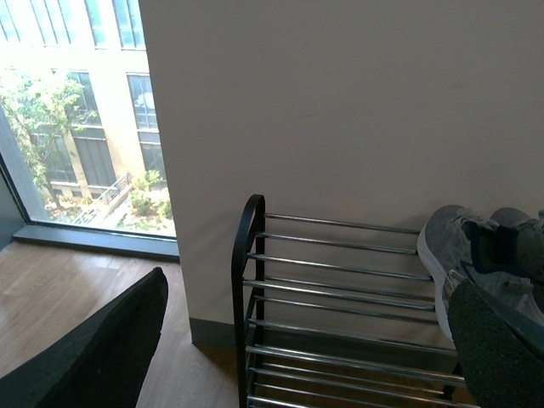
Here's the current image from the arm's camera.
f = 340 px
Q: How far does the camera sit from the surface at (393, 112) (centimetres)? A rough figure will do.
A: The estimated depth of the surface at (393, 112) from the camera is 51 centimetres.
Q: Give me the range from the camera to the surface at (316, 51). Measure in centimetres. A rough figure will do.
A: The camera is separated from the surface at (316, 51) by 48 centimetres.
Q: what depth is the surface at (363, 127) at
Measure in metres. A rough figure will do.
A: The camera is separated from the surface at (363, 127) by 0.53 metres.
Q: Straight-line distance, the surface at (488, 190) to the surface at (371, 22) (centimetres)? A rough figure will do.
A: Measured in 3D, the distance from the surface at (488, 190) to the surface at (371, 22) is 33 centimetres.
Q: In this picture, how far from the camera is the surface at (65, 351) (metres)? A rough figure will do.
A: Relative to the camera, the surface at (65, 351) sits at a depth of 0.07 metres.
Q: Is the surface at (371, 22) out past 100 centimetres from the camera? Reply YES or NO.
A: NO
